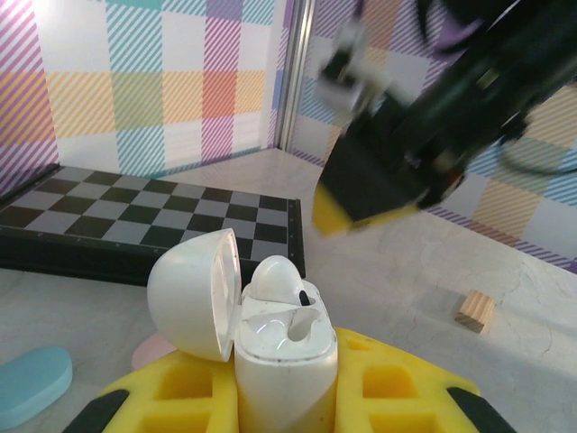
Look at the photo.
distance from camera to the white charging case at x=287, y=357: 2.3 inches
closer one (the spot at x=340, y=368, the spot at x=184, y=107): the spot at x=340, y=368
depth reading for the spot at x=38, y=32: 16.8 inches
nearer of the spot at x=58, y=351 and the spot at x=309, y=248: the spot at x=58, y=351
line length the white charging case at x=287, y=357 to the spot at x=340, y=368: 0.5 inches
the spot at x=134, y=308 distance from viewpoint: 13.8 inches
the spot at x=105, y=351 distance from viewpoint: 11.9 inches
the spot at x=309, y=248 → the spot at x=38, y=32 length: 17.1 inches
